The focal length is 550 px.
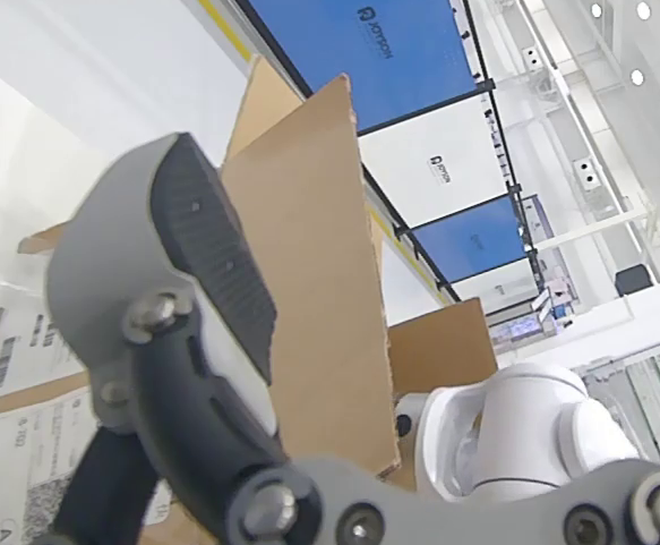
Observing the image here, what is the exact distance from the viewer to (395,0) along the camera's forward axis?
2613mm

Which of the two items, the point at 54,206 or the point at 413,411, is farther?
the point at 54,206

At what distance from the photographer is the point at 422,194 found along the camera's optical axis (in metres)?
4.30

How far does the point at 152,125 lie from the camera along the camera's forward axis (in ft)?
6.12

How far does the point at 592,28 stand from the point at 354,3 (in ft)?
29.81

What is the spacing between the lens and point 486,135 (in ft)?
12.07

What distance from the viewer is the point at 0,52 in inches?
53.82

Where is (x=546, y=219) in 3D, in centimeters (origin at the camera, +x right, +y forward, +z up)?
(388.2, 942.5, 87.2)

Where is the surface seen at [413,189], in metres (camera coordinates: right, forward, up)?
(0.636, 4.226, 0.627)

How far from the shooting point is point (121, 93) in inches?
69.02

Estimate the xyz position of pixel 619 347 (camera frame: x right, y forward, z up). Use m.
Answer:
(3.908, 7.101, -1.121)

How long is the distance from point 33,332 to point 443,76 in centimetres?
308.9

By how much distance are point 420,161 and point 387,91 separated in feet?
2.59

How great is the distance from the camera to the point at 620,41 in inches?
355.89

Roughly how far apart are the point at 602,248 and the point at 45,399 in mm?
10257

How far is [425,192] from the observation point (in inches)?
168.22

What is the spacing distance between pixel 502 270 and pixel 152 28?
15.487 feet

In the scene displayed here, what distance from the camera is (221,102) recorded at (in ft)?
7.74

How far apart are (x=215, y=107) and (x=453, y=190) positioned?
2.45 metres
